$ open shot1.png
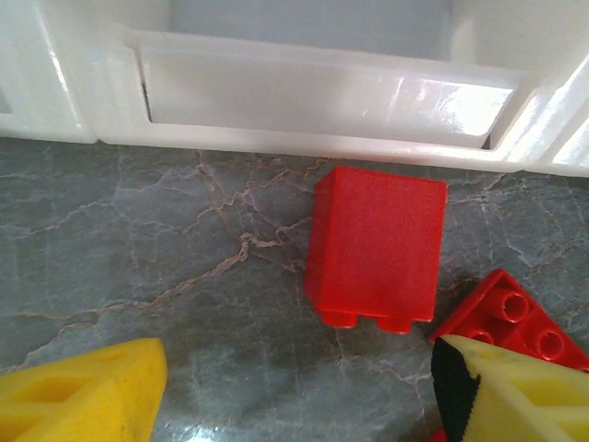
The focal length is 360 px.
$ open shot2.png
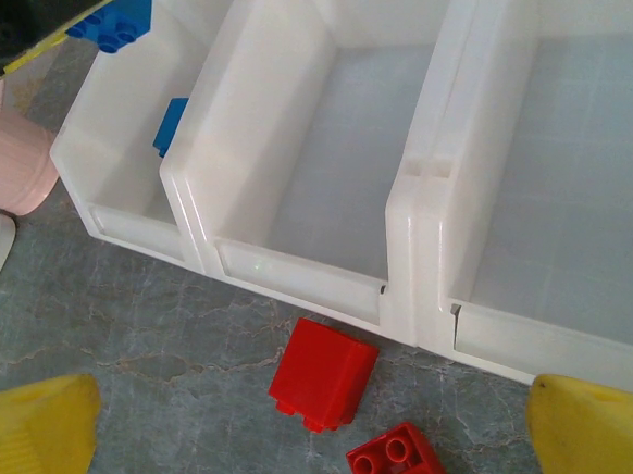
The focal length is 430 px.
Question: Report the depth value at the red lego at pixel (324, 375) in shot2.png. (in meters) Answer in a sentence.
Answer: I'd say 0.185 metres.

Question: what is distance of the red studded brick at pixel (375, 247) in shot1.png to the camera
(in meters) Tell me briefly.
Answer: Roughly 0.096 metres.

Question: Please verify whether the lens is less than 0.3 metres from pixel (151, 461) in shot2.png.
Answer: yep

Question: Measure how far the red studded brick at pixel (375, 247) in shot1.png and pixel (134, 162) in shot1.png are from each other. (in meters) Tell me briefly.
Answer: Estimated: 0.083 metres.

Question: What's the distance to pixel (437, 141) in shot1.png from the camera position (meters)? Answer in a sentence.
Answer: I'd estimate 0.096 metres.

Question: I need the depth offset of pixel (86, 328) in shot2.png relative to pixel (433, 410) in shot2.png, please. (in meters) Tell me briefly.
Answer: 0.125 metres farther.

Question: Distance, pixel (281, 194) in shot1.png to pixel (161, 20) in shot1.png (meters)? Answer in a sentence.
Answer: I get 0.068 metres.

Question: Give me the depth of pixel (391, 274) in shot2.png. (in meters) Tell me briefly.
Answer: 0.158 metres or so.

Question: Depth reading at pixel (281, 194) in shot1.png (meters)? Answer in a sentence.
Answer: It's roughly 0.126 metres from the lens.

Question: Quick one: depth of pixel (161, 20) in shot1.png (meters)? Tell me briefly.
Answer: Somewhere near 0.116 metres.

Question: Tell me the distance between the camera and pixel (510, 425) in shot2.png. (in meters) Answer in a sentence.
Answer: That's 0.175 metres.

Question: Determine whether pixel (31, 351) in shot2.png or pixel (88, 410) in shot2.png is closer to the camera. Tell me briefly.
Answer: Closer: pixel (88, 410) in shot2.png

